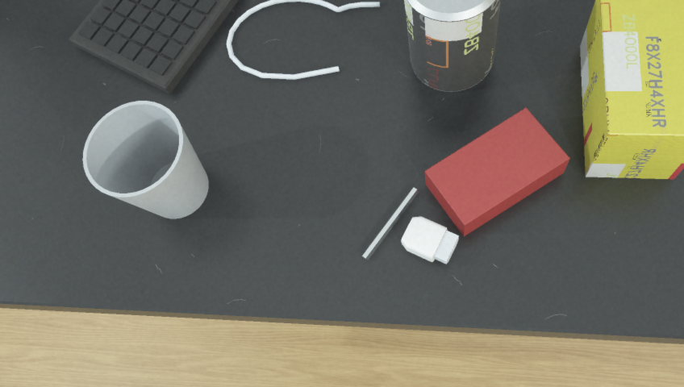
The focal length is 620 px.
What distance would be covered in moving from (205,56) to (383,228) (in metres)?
0.25

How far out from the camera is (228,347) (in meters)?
1.34

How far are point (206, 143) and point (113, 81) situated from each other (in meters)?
0.13

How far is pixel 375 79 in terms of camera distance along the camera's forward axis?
56.9cm

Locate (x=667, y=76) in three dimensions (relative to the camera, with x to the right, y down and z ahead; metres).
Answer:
(0.230, -0.083, 0.441)

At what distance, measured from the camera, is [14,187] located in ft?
1.94

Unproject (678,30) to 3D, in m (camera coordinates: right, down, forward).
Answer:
(0.244, -0.119, 0.452)

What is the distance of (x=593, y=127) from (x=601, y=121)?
0.03 metres

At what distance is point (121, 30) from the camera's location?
0.62m

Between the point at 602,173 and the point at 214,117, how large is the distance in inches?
13.48

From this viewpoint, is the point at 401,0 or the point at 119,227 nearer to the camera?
the point at 119,227

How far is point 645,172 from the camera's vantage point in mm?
487

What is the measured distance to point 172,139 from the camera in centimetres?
53.5

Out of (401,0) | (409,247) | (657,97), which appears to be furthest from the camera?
(401,0)

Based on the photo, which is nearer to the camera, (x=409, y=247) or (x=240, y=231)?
(x=409, y=247)

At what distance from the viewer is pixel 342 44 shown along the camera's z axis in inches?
23.17

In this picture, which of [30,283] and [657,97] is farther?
[30,283]

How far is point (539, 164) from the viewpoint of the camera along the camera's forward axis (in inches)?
19.04

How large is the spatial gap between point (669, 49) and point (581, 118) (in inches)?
3.64

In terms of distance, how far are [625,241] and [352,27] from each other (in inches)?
12.13

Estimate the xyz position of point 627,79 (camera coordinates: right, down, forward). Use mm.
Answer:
(204, -82, 445)

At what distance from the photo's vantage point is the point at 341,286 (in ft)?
1.66

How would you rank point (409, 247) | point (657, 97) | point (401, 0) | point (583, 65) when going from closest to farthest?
point (657, 97)
point (409, 247)
point (583, 65)
point (401, 0)
